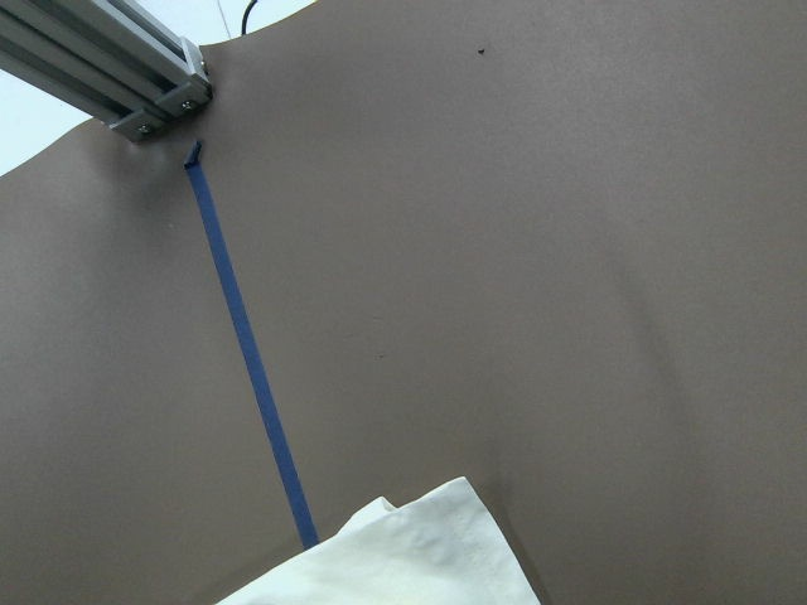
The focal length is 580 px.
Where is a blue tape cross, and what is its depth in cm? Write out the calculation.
Pixel: (284, 460)
Edge pixels: (191, 150), (309, 547)
Apparent size = sqrt((309 - 191)**2 + (547 - 150)**2) = 414 px
Actual size ~ 24.7 cm
Distance = focal length * actual size / apparent size = 580 * 24.7 / 414 = 34.6 cm
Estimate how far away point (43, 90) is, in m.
0.310
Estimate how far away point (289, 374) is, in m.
0.335
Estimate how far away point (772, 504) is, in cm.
26.5
